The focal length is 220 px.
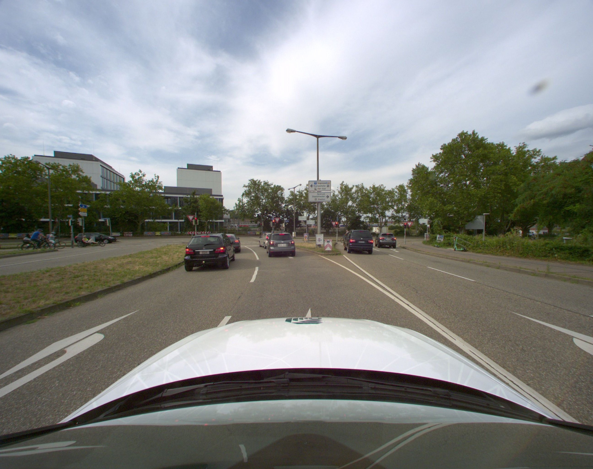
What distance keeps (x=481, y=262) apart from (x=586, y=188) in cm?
460

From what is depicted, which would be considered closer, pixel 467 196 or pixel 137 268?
pixel 137 268

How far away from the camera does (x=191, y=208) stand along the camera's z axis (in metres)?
47.7

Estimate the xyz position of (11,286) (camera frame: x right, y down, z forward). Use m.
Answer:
(-7.38, 1.34, 5.66)

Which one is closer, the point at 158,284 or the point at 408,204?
the point at 158,284

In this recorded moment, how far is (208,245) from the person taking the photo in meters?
9.36

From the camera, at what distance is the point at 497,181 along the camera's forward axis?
3838cm

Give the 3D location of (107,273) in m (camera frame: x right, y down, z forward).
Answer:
(-6.93, 1.43, 7.95)

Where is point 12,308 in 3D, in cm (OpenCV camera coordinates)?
(-570, 147, 439)

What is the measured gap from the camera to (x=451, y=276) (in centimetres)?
789

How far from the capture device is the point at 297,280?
7.30m

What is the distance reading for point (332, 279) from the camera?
7.45m

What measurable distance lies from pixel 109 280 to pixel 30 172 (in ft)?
154

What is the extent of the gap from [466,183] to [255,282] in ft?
158

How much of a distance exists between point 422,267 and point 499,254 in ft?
28.7

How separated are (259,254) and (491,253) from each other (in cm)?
1591

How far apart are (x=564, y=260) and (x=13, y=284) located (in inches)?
829

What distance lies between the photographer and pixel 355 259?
12.7 metres

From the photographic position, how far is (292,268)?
32.3 ft

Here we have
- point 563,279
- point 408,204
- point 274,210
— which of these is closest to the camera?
point 563,279

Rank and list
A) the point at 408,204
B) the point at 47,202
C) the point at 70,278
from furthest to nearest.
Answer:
the point at 408,204 > the point at 47,202 > the point at 70,278

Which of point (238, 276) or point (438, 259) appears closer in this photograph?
point (238, 276)

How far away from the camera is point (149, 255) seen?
43.3ft
